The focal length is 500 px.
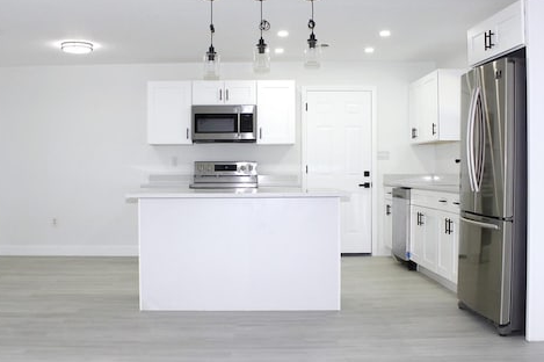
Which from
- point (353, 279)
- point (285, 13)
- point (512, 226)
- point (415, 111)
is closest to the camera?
point (512, 226)

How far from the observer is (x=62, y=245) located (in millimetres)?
6307

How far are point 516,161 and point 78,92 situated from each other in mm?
5116

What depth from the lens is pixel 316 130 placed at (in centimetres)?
618

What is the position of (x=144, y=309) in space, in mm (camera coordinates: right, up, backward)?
(-980, -981, -3864)

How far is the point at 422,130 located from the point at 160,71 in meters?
3.24

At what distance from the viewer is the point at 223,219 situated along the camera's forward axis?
12.6 ft

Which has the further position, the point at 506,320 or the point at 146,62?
the point at 146,62

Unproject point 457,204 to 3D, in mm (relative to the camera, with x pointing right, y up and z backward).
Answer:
(1515, -192, -4206)

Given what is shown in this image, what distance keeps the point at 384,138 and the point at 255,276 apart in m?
3.09

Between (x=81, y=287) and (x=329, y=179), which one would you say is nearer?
(x=81, y=287)

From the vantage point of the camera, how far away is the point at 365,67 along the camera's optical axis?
626 centimetres

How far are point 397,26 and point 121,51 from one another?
2.96 metres

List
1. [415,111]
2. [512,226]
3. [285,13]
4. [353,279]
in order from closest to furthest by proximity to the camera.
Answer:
[512,226] < [285,13] < [353,279] < [415,111]

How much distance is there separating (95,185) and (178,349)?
3764mm

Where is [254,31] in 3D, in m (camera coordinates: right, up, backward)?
(-0.17, 1.41, -4.74)

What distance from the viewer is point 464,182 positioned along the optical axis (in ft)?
12.2

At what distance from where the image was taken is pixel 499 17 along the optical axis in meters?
3.42

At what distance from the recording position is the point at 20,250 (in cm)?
630

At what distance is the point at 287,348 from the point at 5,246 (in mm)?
4740

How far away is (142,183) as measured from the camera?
20.5 feet

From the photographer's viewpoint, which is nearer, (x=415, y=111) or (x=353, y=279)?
(x=353, y=279)

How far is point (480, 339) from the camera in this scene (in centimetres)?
327
